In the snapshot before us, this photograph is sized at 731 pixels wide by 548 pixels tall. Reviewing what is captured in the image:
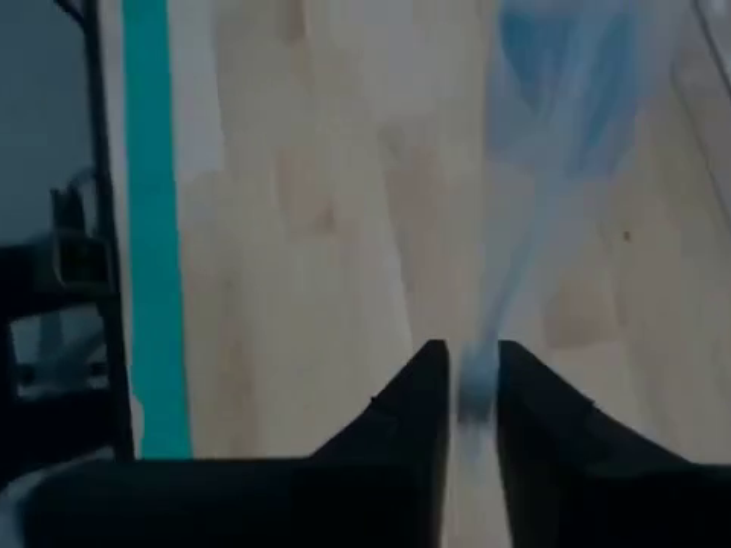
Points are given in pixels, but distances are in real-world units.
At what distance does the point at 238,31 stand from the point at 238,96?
5.6cm

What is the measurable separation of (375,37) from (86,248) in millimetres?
277

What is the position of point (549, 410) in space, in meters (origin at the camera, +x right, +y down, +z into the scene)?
(0.027, 0.020, 0.069)

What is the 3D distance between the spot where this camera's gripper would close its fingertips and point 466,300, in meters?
0.21

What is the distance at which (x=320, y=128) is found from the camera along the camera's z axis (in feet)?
1.22

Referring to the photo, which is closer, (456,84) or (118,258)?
(456,84)

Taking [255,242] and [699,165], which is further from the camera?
[255,242]

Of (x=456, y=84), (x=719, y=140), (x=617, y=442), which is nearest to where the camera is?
(x=617, y=442)

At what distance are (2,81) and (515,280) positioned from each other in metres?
2.02

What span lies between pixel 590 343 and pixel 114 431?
0.37m

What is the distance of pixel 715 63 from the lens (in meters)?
0.27

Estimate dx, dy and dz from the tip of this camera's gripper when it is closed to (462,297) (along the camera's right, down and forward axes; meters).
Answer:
(0.041, -0.004, 0.209)

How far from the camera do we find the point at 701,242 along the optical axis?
265 mm

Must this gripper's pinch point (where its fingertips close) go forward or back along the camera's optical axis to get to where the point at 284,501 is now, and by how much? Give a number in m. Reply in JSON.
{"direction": "back", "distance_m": 0.071}

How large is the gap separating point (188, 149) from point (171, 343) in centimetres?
15.6

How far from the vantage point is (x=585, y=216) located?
0.29 metres

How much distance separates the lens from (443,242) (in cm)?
32.5

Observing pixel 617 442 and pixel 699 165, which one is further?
pixel 699 165

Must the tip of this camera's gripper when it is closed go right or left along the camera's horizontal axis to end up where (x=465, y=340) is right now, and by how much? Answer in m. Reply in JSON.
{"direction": "right", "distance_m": 0.043}

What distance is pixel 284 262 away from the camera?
14.61 inches

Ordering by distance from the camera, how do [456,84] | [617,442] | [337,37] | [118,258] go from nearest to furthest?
[617,442], [456,84], [337,37], [118,258]

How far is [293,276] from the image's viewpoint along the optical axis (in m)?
0.37

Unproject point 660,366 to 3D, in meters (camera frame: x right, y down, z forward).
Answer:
(0.170, 0.053, 0.267)

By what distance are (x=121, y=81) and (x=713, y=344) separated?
498 mm

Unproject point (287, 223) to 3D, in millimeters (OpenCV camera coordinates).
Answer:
(-57, -38, 374)

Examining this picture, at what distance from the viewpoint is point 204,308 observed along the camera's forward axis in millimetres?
394

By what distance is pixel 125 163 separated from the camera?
1.446 ft
